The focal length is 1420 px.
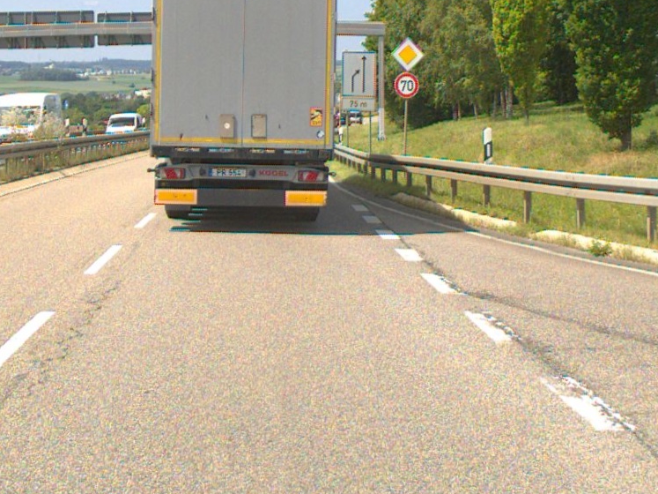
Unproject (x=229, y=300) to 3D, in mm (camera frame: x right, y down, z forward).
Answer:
(-865, 440, 12429)

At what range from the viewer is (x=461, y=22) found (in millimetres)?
62934

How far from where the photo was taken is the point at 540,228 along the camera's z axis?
20.0 metres

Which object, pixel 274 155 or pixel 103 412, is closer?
pixel 103 412

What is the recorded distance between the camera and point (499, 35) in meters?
53.0

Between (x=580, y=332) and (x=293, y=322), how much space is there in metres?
2.19

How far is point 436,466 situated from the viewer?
265 inches

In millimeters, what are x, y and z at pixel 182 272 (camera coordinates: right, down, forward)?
(-1510, 243, 14711)

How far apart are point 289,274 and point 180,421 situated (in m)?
7.12

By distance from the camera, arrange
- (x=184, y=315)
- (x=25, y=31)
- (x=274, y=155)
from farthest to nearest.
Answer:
(x=25, y=31) > (x=274, y=155) > (x=184, y=315)

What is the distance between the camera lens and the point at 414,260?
1648cm

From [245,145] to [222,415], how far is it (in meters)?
11.7

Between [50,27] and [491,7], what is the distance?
3371cm

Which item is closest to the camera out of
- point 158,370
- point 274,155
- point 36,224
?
point 158,370

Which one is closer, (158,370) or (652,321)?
(158,370)

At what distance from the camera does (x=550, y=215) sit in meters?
22.5

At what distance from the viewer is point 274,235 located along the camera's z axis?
63.8 feet

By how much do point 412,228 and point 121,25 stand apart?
196 feet

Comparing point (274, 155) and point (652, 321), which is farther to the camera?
point (274, 155)

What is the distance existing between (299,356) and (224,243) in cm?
871

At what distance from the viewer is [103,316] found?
11377mm

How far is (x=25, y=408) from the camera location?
7.73 meters

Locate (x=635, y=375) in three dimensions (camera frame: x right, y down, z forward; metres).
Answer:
(1.92, 0.76, 9.09)
